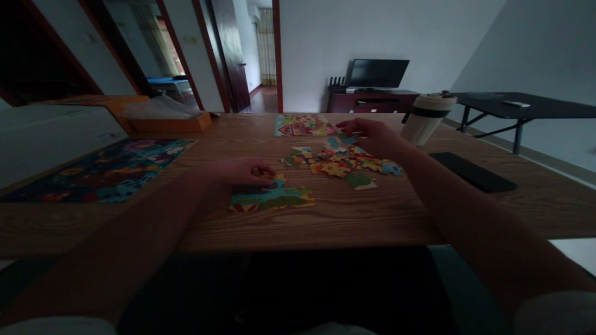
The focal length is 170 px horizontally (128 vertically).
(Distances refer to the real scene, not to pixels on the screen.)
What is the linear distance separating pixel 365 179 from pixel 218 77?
280.9 cm

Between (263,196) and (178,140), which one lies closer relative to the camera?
(263,196)

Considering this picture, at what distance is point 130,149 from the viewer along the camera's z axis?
19.04 inches

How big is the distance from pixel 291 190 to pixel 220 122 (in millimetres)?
555

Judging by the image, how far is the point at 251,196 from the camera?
1.117ft

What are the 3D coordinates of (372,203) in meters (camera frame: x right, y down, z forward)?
(0.139, 0.088, 0.332)

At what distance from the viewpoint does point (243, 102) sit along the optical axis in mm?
3044

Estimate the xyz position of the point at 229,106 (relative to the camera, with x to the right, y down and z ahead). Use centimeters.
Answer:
(-113.5, -132.8, 271.1)

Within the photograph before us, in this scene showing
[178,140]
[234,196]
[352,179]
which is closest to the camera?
[234,196]

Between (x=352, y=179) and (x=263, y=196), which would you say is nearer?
(x=263, y=196)

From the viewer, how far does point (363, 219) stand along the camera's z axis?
307 millimetres

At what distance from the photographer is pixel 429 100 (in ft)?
1.430

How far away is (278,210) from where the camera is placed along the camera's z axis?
0.313m

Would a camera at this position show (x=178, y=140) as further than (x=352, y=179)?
Yes

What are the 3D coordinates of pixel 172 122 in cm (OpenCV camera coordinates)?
(-43.8, -20.8, 57.7)

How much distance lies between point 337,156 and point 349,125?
6.28 inches

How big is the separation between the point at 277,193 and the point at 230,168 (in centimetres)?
11.1

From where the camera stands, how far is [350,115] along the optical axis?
2.785 feet

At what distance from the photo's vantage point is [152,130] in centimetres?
57.6

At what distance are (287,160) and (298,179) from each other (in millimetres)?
90

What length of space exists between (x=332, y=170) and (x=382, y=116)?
2.406 feet

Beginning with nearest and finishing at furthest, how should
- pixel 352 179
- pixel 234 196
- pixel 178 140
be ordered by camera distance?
1. pixel 234 196
2. pixel 352 179
3. pixel 178 140

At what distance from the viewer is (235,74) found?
2.578 metres
